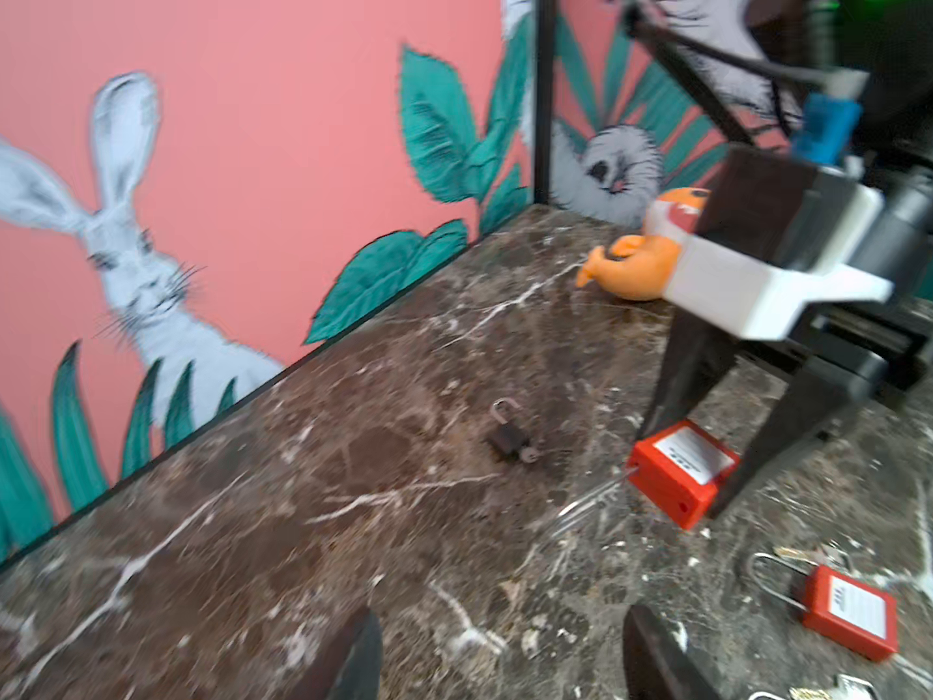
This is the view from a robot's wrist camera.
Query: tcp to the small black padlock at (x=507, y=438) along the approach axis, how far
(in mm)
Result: 287 millimeters
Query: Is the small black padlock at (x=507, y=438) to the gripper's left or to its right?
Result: right
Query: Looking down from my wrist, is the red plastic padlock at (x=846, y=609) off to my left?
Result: no
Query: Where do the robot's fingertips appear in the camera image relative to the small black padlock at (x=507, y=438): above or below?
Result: below
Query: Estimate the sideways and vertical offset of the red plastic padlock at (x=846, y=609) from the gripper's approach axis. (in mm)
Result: right by 234 millimeters, down by 171 millimeters
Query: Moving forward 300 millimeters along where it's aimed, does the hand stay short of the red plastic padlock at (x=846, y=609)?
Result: no
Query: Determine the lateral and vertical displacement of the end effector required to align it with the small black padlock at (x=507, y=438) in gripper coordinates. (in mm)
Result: right by 15 millimeters, down by 148 millimeters
